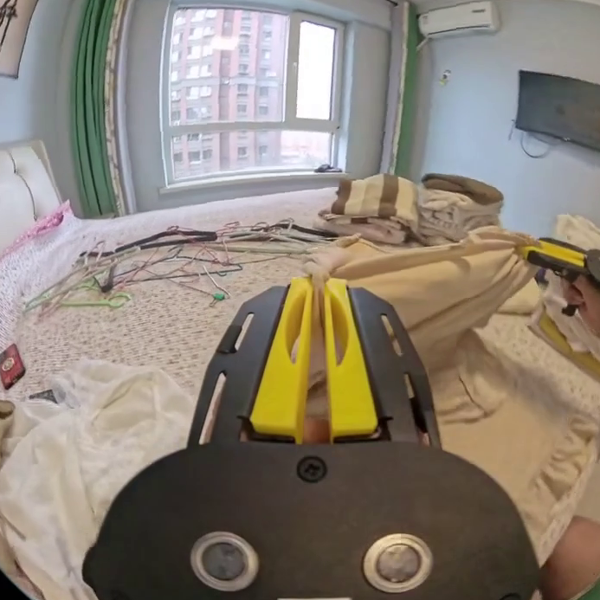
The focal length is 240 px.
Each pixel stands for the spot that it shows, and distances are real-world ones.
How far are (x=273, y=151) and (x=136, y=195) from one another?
1307mm

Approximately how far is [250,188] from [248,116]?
687 mm

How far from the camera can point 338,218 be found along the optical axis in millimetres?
886

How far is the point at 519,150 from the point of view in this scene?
1.24 meters

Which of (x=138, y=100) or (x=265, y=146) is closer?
(x=138, y=100)

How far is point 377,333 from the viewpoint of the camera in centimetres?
8.8

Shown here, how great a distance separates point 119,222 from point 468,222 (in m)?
1.56

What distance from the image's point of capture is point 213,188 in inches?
73.16

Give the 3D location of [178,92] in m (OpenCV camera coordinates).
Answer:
(-1.043, -1.650, 1.414)

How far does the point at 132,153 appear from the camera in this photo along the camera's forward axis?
1.45 metres

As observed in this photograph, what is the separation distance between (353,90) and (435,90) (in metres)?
0.86

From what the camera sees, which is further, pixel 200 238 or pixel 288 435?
pixel 200 238

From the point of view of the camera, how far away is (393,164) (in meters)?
2.21

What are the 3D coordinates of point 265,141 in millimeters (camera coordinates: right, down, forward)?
(-352, -1474, 2000)

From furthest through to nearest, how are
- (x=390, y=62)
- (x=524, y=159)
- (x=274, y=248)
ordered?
(x=390, y=62) → (x=524, y=159) → (x=274, y=248)

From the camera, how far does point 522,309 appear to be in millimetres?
484

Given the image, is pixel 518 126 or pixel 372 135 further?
pixel 372 135

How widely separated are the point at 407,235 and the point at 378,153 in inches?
78.40

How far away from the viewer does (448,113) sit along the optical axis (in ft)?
5.48

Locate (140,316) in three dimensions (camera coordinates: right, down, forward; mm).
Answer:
(-386, 46, 528)

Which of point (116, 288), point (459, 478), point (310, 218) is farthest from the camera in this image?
point (310, 218)

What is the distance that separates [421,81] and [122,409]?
3.23 meters

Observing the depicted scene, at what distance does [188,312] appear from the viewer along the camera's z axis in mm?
551
